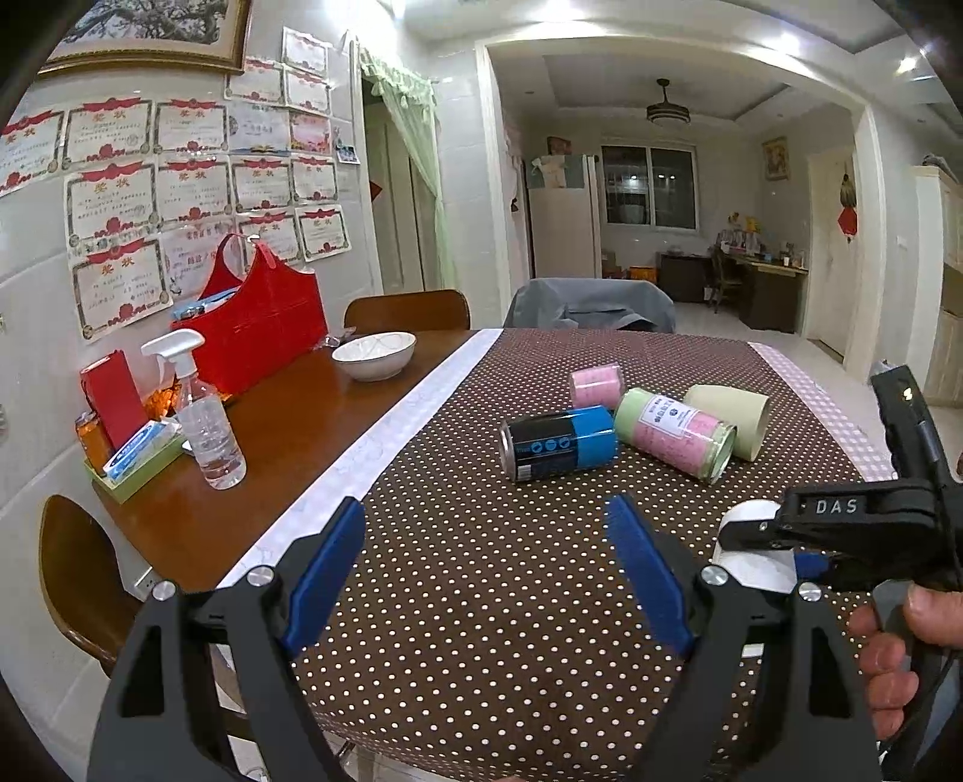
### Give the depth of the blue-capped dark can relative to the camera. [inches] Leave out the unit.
14

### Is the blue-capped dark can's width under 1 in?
no

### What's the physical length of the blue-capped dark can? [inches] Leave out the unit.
5

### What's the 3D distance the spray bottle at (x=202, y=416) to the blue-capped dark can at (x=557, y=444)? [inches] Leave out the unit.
17

